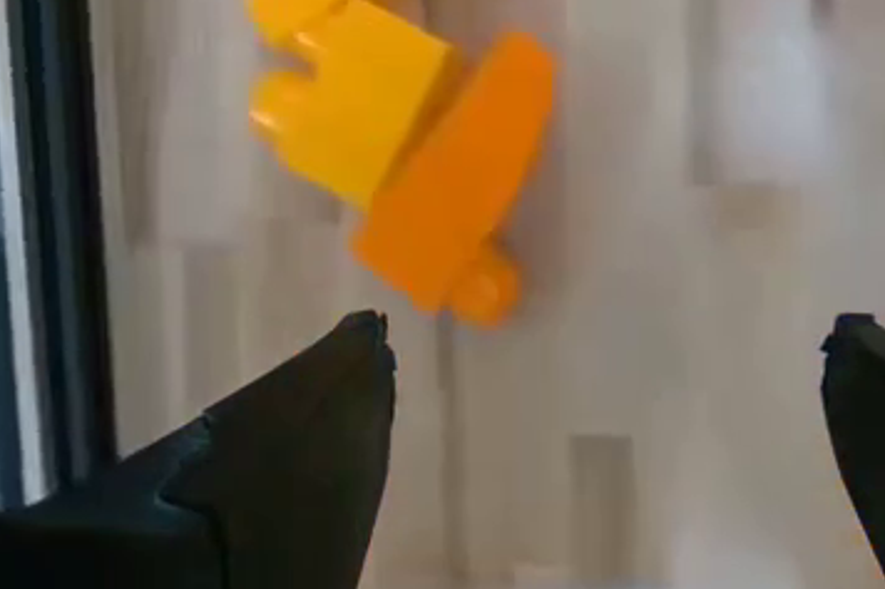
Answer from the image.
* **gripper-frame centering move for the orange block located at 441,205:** left by 0.04 m, down by 0.04 m
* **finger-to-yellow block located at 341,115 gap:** 0.19 m
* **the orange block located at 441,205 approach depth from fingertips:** 0.16 m
